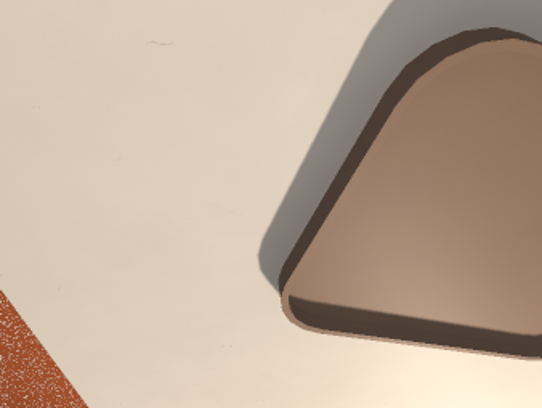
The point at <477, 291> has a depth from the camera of 29cm.
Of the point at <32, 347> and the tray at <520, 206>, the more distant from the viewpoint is the point at <32, 347>.
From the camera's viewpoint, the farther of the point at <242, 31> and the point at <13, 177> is the point at <13, 177>.
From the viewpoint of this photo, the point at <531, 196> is 24cm away.
